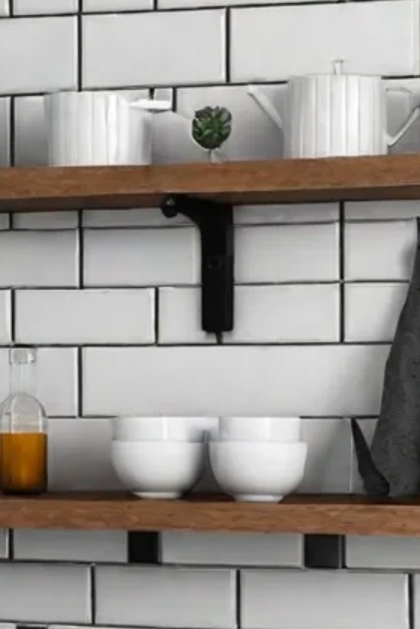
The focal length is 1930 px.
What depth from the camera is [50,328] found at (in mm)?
2655

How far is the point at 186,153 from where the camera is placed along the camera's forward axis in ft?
8.49

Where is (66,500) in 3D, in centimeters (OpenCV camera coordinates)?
(-18, 23, 241)

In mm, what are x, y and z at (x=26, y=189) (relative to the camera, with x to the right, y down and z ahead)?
(-229, -155, 2411)

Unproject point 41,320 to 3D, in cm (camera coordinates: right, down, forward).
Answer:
(-23, 1, 266)

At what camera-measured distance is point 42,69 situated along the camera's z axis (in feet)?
8.78

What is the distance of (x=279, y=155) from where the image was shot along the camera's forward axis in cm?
254

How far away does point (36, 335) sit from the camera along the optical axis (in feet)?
8.72

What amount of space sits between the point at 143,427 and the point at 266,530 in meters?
0.20

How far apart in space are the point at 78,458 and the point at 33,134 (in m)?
0.45

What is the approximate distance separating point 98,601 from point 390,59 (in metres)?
0.82

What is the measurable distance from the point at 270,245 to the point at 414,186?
0.28 m

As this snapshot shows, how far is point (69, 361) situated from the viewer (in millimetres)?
2643

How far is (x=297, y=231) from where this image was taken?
2542 millimetres

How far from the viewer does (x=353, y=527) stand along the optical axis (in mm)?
2271

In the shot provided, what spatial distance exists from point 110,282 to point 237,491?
16.3 inches

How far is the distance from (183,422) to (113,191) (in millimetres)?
297

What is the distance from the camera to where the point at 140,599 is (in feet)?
8.50
